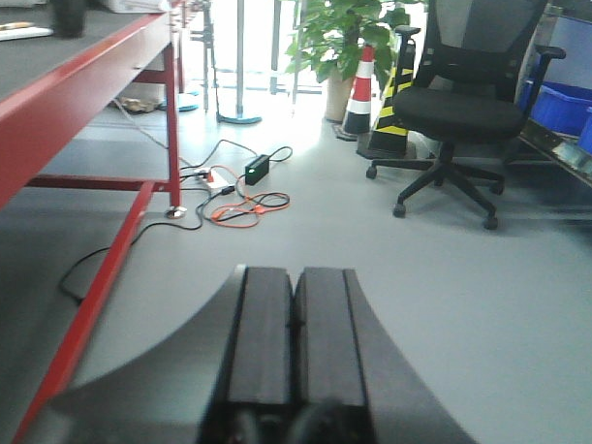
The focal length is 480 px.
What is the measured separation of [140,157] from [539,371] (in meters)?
1.838

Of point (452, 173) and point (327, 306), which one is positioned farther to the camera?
point (452, 173)

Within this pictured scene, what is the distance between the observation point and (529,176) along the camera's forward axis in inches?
97.69

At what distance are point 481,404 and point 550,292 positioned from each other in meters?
0.637

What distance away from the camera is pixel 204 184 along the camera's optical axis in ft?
6.752

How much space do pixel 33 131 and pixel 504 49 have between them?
81.04 inches

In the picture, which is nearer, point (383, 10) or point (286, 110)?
point (383, 10)

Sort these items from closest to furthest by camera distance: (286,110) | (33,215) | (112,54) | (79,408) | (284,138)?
1. (79,408)
2. (112,54)
3. (33,215)
4. (284,138)
5. (286,110)

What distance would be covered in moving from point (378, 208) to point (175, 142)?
34.69 inches

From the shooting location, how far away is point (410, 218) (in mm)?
1982

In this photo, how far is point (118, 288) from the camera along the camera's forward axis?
4.689 feet

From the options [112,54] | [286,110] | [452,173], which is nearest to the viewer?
[112,54]

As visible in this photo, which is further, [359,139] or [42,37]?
[359,139]

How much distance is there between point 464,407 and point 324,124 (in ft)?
6.490

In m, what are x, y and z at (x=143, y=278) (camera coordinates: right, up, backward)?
(-0.468, -0.174, -1.477)

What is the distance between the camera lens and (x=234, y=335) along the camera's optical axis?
0.293 feet

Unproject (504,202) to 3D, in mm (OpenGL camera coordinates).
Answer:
(951, 93, -2210)

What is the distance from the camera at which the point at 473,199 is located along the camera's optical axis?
6.741ft

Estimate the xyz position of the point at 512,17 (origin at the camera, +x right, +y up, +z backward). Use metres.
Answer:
(0.926, 0.876, -2.038)

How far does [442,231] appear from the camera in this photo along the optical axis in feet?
6.285

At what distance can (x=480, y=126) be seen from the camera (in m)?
1.758

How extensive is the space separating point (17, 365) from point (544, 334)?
4.696 ft

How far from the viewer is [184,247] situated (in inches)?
64.68
